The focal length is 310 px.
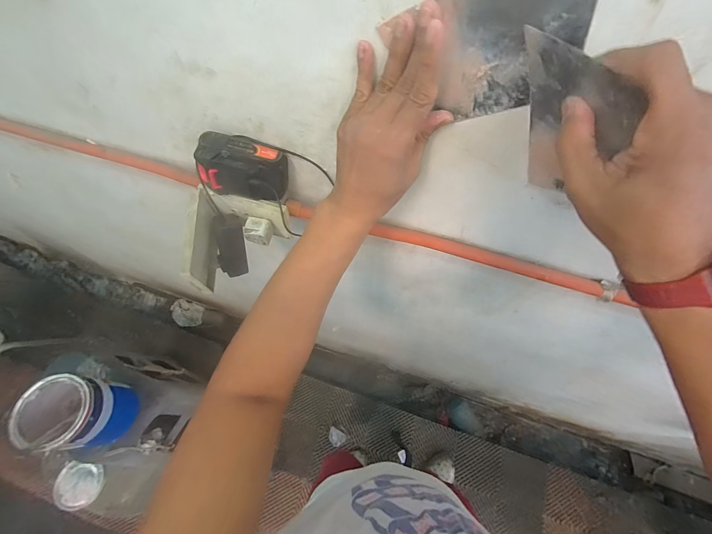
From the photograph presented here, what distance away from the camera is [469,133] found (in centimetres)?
30.2

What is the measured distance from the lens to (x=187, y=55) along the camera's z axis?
328 mm

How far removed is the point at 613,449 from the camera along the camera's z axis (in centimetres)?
154.8

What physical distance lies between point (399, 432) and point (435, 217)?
1295mm

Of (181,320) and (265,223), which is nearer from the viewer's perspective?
(265,223)

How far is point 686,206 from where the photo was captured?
0.19 meters

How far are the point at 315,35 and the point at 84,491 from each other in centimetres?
151.0

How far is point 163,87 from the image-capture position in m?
0.37

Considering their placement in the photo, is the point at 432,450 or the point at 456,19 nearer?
the point at 456,19

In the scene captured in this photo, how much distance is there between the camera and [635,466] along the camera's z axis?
148.1cm

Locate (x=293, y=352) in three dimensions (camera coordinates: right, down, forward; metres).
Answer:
(-0.070, 0.095, 0.341)

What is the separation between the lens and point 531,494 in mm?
1300

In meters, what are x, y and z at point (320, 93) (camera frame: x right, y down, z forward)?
(-0.037, -0.180, 0.319)

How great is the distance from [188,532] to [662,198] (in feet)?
1.31

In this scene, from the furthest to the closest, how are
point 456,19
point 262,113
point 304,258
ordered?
point 262,113 > point 304,258 > point 456,19

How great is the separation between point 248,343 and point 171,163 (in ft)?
1.21

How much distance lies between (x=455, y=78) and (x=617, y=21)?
10.6 centimetres

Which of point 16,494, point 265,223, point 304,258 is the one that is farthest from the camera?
point 16,494

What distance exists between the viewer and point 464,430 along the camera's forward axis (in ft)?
4.98

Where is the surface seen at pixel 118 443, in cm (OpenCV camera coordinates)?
(-66.9, 49.7, 86.3)

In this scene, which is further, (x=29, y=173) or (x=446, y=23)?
(x=29, y=173)

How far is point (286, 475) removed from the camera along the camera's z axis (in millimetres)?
1278

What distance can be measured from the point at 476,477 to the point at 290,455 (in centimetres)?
82.3
